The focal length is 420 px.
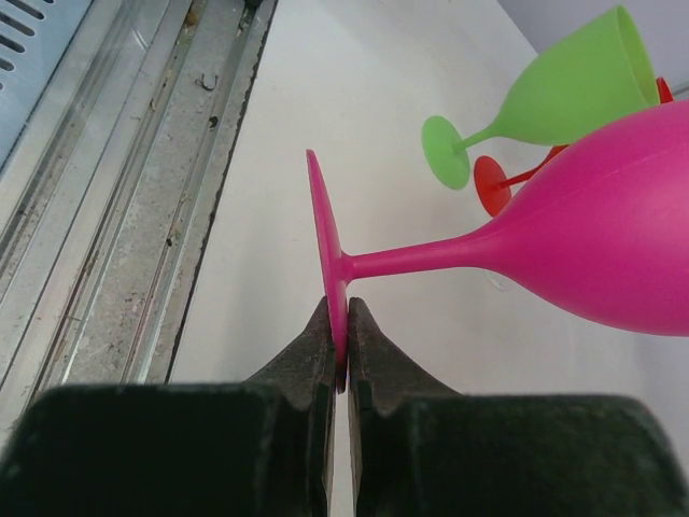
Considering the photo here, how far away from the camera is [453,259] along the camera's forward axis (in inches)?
5.28

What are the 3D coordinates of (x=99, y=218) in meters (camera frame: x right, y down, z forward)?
(-0.115, -0.019, 0.193)

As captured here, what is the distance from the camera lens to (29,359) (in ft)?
0.54

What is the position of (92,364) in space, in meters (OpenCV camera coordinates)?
(-0.110, 0.045, 0.179)

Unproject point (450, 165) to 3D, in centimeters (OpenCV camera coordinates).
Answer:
(10.0, -9.1, 41.0)

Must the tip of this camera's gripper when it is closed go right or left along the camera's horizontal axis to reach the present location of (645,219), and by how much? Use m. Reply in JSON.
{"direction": "right", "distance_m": 0.082}

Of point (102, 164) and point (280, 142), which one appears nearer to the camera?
point (102, 164)

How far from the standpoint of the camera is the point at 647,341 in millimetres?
687

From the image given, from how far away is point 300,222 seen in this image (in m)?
0.27

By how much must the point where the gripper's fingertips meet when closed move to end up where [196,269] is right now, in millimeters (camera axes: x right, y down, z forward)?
(-77, -11, 70)

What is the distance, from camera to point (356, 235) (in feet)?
1.00

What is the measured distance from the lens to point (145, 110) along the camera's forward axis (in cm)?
21.9

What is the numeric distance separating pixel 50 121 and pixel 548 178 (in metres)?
0.21

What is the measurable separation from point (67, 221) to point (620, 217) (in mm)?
211

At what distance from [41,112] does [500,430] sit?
0.751ft

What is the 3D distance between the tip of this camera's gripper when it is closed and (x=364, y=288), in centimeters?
14.9

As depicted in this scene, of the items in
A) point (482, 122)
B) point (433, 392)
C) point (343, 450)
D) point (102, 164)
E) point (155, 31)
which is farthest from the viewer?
point (482, 122)

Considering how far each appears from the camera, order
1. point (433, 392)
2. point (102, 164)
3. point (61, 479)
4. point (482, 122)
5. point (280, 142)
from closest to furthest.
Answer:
point (61, 479)
point (433, 392)
point (102, 164)
point (280, 142)
point (482, 122)

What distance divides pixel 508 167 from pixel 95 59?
1.419ft

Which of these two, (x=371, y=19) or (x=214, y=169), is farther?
(x=371, y=19)

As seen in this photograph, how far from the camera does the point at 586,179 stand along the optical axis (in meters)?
0.12

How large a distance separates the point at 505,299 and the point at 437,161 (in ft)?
0.51

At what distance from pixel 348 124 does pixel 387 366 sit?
27.0cm

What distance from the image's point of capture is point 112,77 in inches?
8.34

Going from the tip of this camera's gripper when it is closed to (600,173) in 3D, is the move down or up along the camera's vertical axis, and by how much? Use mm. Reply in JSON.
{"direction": "up", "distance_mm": 41}

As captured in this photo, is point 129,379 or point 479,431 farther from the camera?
point 129,379

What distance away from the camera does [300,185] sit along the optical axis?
0.915 ft
